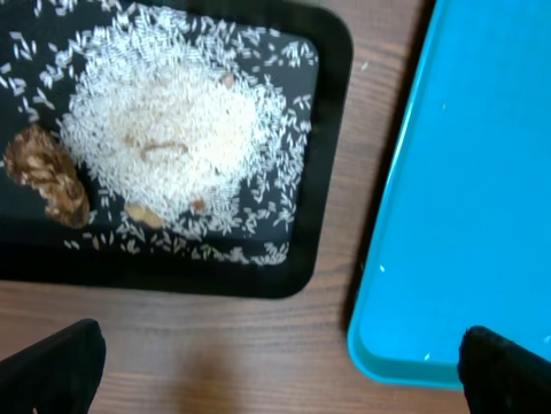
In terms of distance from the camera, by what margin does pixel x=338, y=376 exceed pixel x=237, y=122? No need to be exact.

70 millimeters

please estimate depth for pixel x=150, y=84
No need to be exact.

242 millimeters

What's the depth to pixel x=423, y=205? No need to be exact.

293 millimeters

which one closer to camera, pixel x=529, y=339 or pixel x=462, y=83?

pixel x=462, y=83

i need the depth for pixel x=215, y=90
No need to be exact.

247 millimeters

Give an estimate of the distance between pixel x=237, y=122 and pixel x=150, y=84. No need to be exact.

60 millimeters

